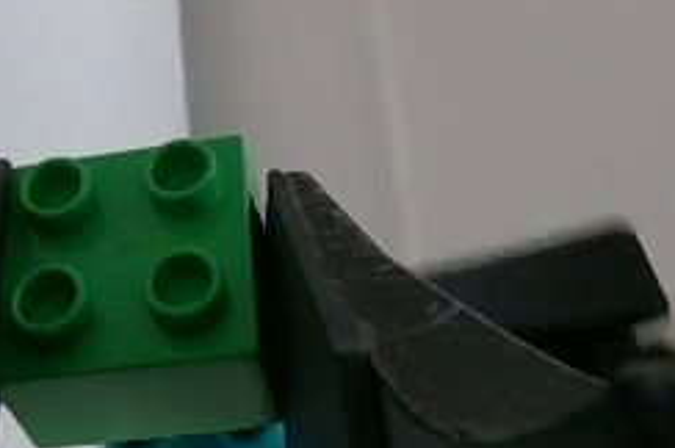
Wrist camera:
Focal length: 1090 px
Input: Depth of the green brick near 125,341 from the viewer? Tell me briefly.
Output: 0.121 metres.
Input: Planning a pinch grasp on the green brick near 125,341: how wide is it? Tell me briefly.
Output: 0.029 metres
